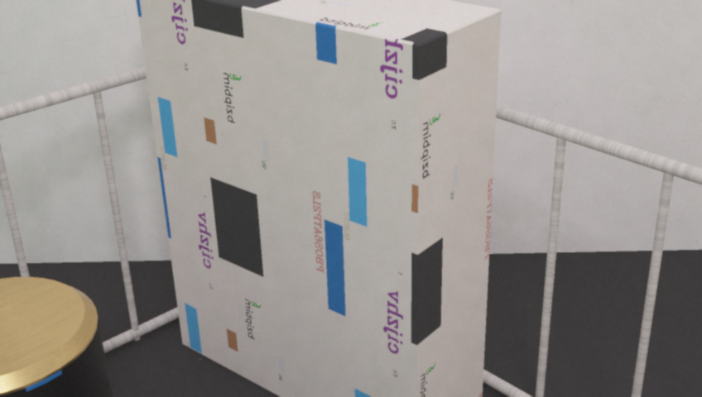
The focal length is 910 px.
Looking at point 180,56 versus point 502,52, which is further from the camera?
point 502,52

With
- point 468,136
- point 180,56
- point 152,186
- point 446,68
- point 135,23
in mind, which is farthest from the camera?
point 152,186

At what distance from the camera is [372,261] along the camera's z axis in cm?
38.0

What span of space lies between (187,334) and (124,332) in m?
0.037

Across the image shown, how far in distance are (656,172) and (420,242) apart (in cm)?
25.5

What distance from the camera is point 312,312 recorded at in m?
0.419

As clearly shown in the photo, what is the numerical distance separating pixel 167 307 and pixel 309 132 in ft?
0.681

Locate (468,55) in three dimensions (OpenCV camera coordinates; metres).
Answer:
(0.045, -0.055, 0.350)

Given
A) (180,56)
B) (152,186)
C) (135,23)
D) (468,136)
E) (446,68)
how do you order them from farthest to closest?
(152,186) > (135,23) > (180,56) > (468,136) > (446,68)

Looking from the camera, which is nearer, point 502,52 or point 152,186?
point 502,52

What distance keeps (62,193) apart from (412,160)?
29.9 centimetres

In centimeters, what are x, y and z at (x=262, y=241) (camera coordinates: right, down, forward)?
(-4.1, 2.0, 42.3)

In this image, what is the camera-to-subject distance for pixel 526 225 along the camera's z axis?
573 mm

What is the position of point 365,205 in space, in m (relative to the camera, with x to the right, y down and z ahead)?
(0.006, 0.003, 0.370)

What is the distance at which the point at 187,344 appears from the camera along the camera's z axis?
50.1cm

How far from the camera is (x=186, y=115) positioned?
424mm

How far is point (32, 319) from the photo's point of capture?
1.100ft

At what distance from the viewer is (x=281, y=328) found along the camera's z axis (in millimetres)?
439

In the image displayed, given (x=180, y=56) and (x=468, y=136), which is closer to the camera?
(x=468, y=136)

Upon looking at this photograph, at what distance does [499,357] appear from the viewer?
486mm

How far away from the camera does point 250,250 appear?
43.1 cm

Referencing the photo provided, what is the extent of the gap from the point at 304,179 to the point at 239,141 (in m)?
0.039

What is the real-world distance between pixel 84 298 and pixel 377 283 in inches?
4.65
